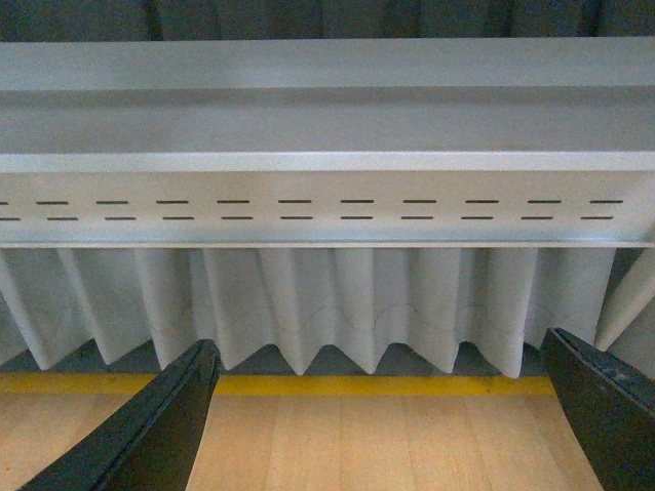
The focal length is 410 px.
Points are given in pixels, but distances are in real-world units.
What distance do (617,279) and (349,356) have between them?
472 millimetres

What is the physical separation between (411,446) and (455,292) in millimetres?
270

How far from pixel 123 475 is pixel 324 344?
74.3cm

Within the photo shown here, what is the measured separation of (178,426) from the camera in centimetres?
8.1

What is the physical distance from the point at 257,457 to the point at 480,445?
1.213 feet

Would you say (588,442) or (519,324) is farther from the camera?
(519,324)

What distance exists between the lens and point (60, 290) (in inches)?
30.98

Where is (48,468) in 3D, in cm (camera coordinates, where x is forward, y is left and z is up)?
(6.3, 4.4, -3.5)

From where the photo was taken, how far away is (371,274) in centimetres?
68.7

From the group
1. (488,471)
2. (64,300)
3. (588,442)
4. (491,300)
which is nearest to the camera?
(588,442)

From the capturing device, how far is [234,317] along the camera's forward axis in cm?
74.5

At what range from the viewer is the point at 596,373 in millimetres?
79

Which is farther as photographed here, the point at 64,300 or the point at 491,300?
the point at 64,300

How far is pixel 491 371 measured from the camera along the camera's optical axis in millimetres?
747

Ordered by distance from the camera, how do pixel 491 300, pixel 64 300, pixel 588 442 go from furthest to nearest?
pixel 64 300 → pixel 491 300 → pixel 588 442

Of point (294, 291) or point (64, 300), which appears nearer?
point (294, 291)

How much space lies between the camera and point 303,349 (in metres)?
0.773

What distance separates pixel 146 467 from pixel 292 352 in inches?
27.84

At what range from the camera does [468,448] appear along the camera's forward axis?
0.666 m

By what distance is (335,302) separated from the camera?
0.762m

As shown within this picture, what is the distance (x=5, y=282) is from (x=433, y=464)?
31.26 inches

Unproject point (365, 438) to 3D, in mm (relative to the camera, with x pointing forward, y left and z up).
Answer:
(683, -65, -326)

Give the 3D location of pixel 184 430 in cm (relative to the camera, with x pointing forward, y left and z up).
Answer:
(8.3, 2.9, -3.8)
